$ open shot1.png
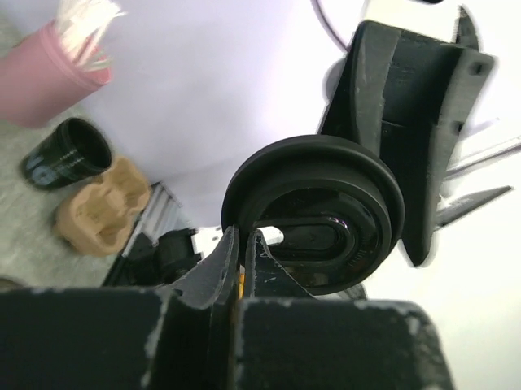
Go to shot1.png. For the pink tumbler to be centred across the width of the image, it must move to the right.
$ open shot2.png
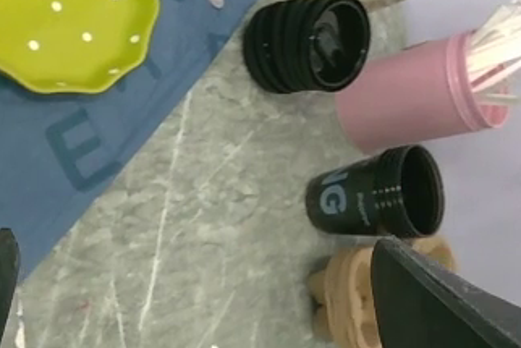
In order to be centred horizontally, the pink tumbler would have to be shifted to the left.
